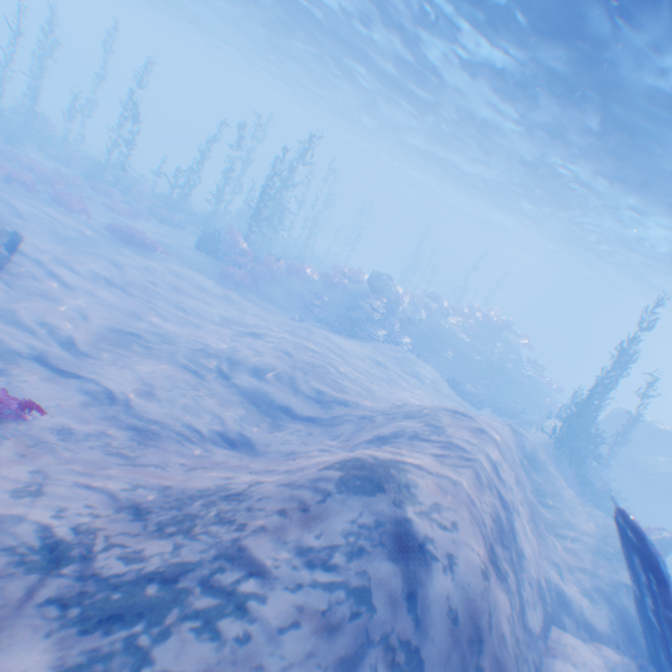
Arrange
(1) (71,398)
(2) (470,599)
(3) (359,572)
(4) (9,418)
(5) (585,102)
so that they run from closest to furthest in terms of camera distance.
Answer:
(3) (359,572), (2) (470,599), (4) (9,418), (1) (71,398), (5) (585,102)

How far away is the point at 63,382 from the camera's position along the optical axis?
989 centimetres

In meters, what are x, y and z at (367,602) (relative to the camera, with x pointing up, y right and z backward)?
(-2.65, 0.32, -4.54)

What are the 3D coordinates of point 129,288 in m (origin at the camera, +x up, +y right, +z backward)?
(1.51, -6.84, -17.03)

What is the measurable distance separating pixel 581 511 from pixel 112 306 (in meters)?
14.9

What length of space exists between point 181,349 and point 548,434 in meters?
14.2

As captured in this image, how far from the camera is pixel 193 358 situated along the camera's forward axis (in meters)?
12.9

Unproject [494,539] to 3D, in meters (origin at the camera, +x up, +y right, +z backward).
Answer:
(-3.13, 2.44, -6.90)

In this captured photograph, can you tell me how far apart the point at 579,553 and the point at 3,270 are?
1680 cm

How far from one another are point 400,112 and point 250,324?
21.6m

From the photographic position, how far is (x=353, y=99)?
37289mm

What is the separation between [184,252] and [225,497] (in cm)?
2028

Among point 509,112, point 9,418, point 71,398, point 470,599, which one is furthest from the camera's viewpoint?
point 509,112

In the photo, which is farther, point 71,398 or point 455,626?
point 71,398

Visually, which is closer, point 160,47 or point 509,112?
point 509,112

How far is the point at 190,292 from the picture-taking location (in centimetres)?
1913

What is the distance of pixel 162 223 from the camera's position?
2831cm

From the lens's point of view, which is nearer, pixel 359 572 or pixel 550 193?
pixel 359 572

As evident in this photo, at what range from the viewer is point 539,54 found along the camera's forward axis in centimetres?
1512

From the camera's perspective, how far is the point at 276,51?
37037mm

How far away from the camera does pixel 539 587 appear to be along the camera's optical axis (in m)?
8.68

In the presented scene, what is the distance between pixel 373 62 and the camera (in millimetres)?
25811

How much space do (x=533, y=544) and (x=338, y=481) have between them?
6.05 metres
